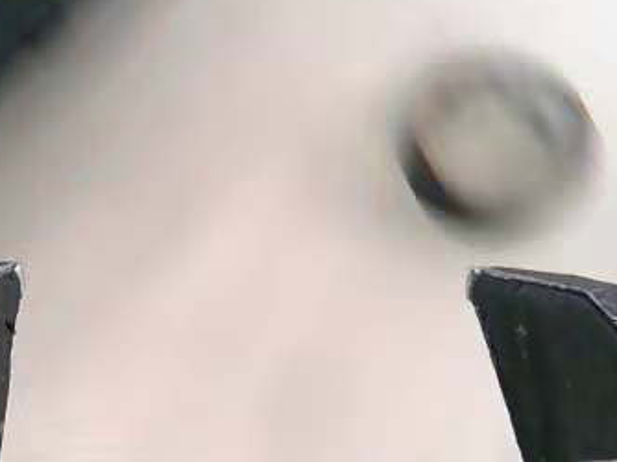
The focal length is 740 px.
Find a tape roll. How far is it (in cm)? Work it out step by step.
Pixel: (496, 141)
Endpoints: (405, 174), (579, 96)
Span in the image = √((579 - 405)² + (174 - 96)²) = 191 px
Physical span ≈ 5.7 cm
Distance = focal length · physical span / span in the image = 740 · 5.7 / 191 = 22.1 cm
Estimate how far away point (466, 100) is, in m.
0.230
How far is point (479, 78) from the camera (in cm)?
23.3
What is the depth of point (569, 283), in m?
0.083
